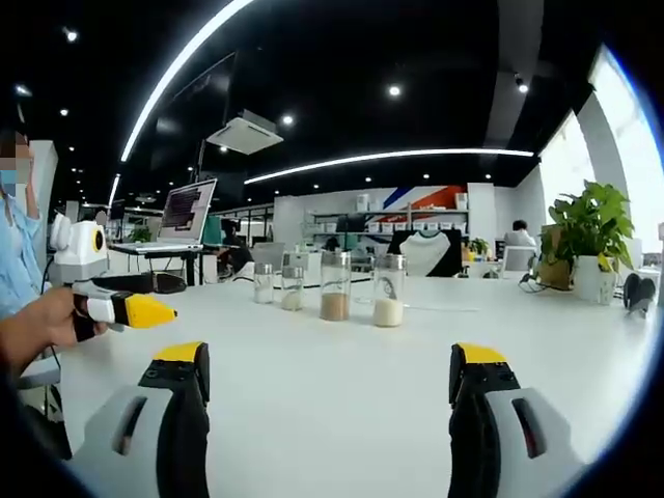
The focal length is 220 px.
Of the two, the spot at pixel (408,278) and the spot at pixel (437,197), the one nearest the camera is the spot at pixel (408,278).
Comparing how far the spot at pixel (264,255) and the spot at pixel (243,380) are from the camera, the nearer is the spot at pixel (243,380).
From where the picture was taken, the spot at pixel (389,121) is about 10 feet away.
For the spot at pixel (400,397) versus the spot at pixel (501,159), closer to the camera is the spot at pixel (400,397).
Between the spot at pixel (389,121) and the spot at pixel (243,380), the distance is 12 feet.
